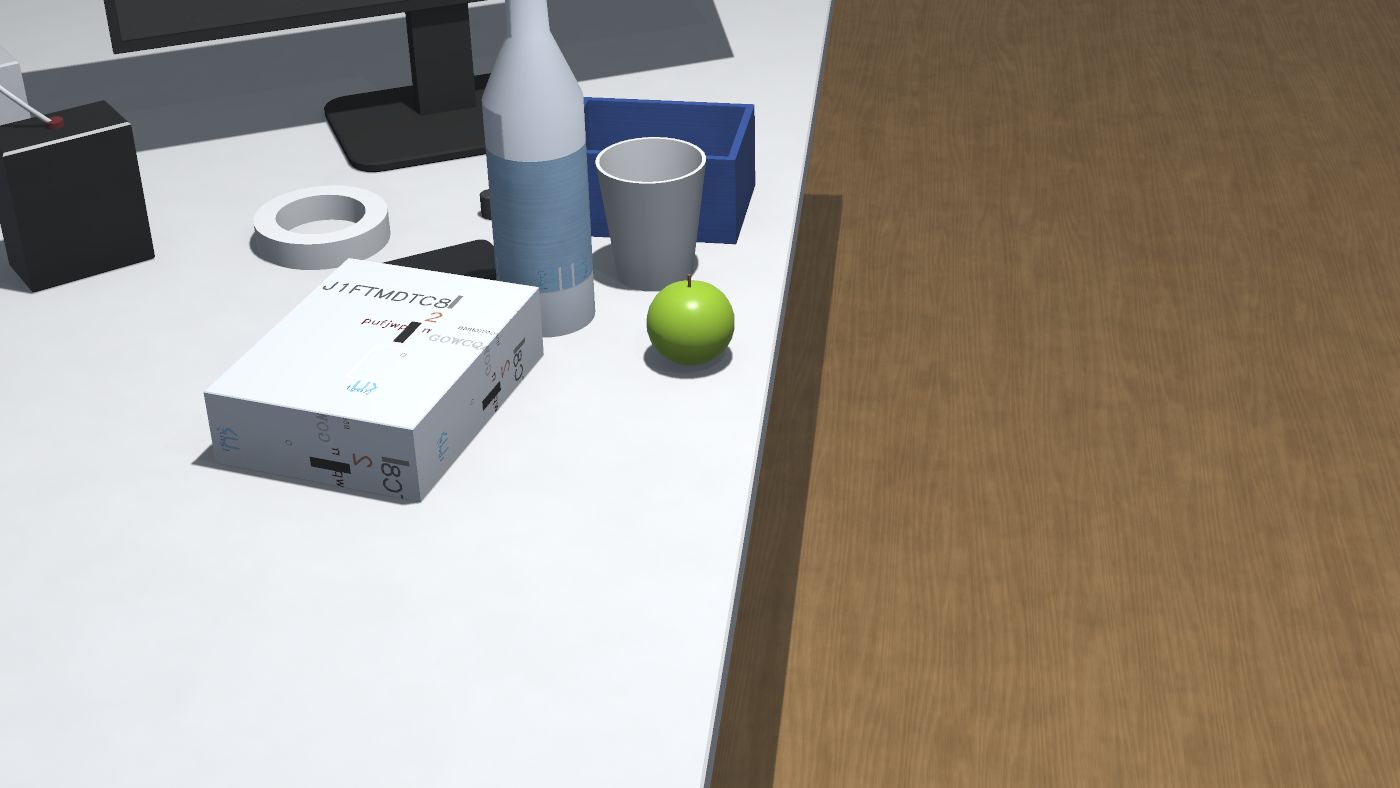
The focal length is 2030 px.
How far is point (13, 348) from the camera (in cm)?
158.9
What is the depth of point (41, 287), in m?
1.668
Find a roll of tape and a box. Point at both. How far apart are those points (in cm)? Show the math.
Roll of tape: at (325, 244), depth ~ 168.1 cm
Box: at (377, 378), depth ~ 141.9 cm
Offset across the image ~ 14.1 cm
Depth offset = 168.1 - 141.9 = 26.2 cm
Distance = sqrt(offset across the image**2 + depth offset**2) = sqrt(14.1**2 + 26.2**2) = 29.8 cm
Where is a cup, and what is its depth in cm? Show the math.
Location: (652, 209)
Edge pixels: (607, 222), (700, 204)
Span in pixels = sqrt((700 - 607)**2 + (222 - 204)**2) = 95 px
Real span ~ 7.5 cm
Depth = focal length * real span / span in pixels = 2030 * 7.5 / 95 = 160.3 cm
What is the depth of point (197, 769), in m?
1.164
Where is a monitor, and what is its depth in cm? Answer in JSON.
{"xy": [355, 120], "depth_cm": 193.2}
